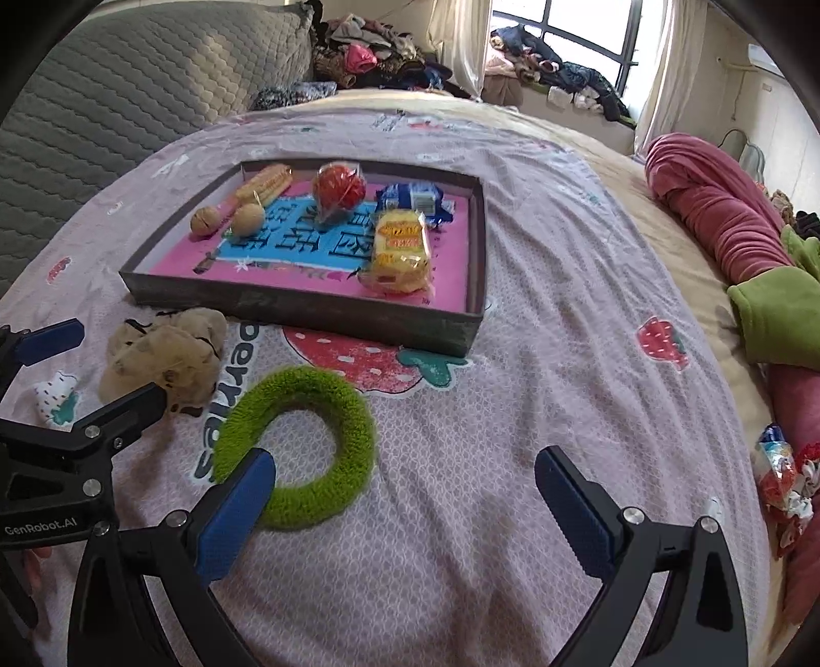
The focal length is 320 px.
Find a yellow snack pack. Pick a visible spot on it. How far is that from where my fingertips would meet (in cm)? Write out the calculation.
Where the fingertips would meet: at (409, 445), depth ≈ 12.9 cm
Yellow snack pack: at (400, 267), depth ≈ 20.0 cm
Ahead = object depth - fingertip depth = 20.0 - 12.9 = 7.1 cm
Right of the fingertips ≈ -0.6 cm
Down from the fingertips ≈ -9.6 cm
Distance = √(ahead² + right² + down²) = √(7.1² + (-0.6)² + (-9.6)²) = 12.0 cm
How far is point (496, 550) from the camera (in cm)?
11.7
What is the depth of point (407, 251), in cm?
20.7
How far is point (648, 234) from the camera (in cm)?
37.4
